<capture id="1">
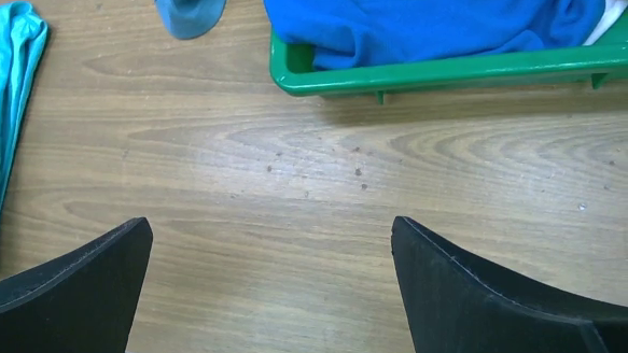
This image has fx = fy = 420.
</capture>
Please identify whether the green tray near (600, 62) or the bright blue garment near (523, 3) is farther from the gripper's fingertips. bright blue garment
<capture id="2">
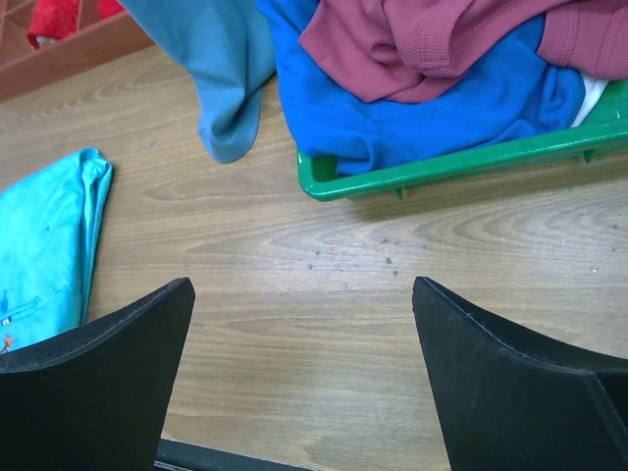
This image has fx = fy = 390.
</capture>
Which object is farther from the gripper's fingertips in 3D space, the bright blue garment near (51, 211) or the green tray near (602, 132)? bright blue garment
